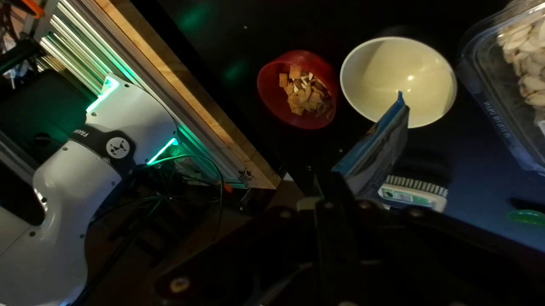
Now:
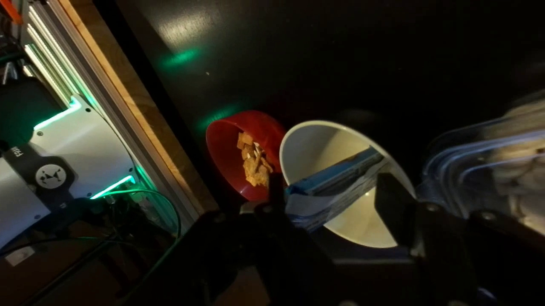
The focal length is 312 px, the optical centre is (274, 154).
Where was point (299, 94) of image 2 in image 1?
[338, 27]
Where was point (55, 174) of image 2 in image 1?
[121, 145]
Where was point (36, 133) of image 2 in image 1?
[91, 114]
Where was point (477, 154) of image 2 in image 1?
[495, 34]
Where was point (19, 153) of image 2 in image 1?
[85, 133]
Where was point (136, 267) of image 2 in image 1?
[161, 237]
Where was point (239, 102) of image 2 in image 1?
[278, 47]
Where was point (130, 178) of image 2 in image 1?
[173, 141]
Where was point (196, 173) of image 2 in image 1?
[232, 123]
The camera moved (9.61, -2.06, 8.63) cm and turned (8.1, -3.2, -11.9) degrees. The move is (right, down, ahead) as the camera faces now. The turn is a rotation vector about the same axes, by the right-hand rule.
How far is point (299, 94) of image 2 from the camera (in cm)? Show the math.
Same point in image 1: (338, 27)
Lens distortion: small
Corrected for the turn = (338, 27) rotated by (-8.1, 3.2, 11.9) degrees = (373, 91)
Disparity in x = 373 - 299 = 74 px
Pixels from centre = 373 - 274 = 99 px
Depth = (focal length × move right - pixels from centre × move ahead) / disparity = (312 × 9.61 - 99 × 8.63) / 74 = (2998.32 - 854.37) / 74 = 2143.95 / 74 = 29.0 cm
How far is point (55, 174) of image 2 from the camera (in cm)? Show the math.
Same point in image 1: (121, 145)
Lens distortion: small
Corrected for the turn = (121, 145) rotated by (-8.1, 3.2, 11.9) degrees = (143, 160)
Disparity in x = 143 - 55 = 88 px
Pixels from centre = 143 - 274 = -131 px
Depth = (focal length × move right - pixels from centre × move ahead) / disparity = (312 × 9.61 - (-131) × 8.63) / 88 = (2998.32 - (-1130.53)) / 88 = 4128.85 / 88 = 46.9 cm
